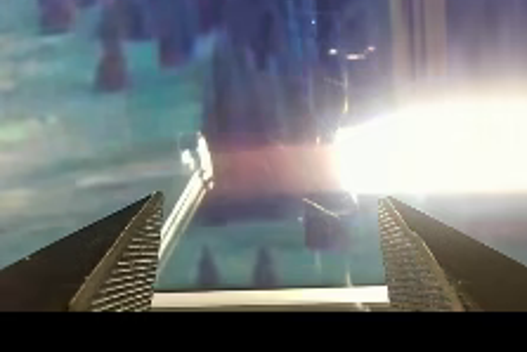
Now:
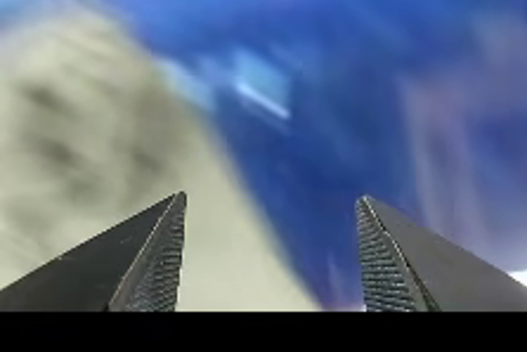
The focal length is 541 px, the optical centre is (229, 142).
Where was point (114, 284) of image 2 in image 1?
on the gripper
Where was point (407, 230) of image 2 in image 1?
on the gripper
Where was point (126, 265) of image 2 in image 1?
on the gripper
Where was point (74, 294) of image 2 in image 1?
on the gripper
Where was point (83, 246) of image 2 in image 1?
on the gripper
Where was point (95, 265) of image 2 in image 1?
on the gripper
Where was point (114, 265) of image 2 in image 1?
on the gripper
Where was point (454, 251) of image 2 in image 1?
on the gripper
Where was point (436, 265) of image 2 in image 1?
on the gripper
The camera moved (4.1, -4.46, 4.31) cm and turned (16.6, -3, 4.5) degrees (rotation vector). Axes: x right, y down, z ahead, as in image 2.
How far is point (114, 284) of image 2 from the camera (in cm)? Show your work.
In image 1: it moves with the camera, so can't triangulate
Depth by eye ≈ 12.7 cm
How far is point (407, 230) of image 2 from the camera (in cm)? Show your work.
In image 1: it moves with the camera, so can't triangulate
Depth by eye ≈ 14.8 cm
